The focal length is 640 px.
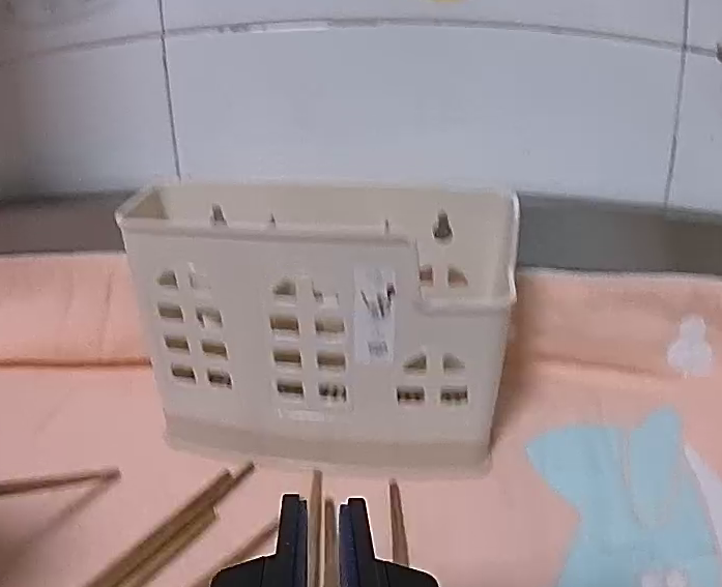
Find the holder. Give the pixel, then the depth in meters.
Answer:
[322, 336], 0.303 meters

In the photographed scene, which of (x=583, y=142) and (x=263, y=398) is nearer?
(x=263, y=398)

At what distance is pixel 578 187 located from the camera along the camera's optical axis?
0.397m

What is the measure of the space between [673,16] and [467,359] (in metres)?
0.253

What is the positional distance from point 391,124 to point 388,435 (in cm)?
19.1

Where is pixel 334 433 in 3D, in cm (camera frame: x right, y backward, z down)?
(-1.4, -33.2, 7.4)

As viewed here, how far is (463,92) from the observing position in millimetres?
377

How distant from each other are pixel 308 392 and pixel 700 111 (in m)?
0.304

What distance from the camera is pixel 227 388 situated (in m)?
0.329

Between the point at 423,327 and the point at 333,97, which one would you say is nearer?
the point at 423,327

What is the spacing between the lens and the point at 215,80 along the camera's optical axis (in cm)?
38.7

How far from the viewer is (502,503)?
0.319 metres

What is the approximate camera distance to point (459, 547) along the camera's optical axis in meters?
0.293

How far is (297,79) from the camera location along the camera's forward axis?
0.383m

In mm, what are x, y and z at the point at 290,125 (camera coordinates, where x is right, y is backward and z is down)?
(-44, -397, -108)

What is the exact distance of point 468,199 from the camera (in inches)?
12.80

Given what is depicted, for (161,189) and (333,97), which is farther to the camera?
(333,97)

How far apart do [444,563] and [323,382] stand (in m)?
0.108
